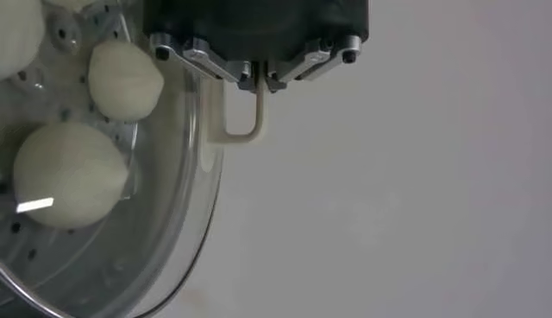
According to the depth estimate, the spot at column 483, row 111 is 473 mm from the camera.
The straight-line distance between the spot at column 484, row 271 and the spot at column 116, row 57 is 600 mm.
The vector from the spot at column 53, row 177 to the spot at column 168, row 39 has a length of 116 mm.
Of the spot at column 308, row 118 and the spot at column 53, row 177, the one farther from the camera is the spot at column 308, row 118.
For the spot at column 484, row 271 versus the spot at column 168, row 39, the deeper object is the spot at column 484, row 271.
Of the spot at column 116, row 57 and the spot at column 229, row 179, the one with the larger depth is the spot at column 229, row 179.
